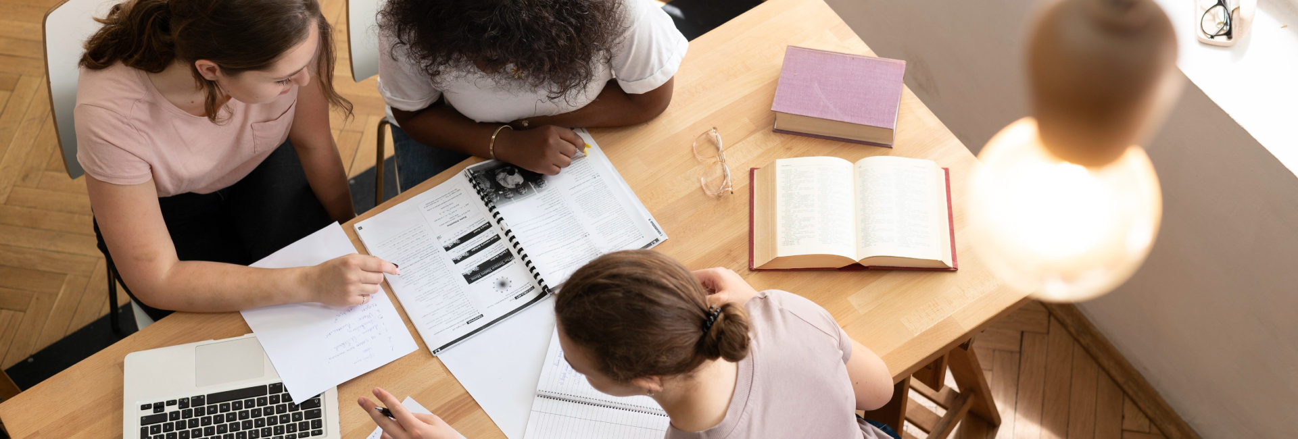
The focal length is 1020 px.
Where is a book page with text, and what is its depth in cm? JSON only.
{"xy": [449, 263], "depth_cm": 162.6}
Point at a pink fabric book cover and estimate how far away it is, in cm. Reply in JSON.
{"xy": [840, 87], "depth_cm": 171.3}
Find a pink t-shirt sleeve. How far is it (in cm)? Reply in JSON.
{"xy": [109, 146], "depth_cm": 154.0}
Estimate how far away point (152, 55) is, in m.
1.546
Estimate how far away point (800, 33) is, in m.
1.854
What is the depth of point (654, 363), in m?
1.209
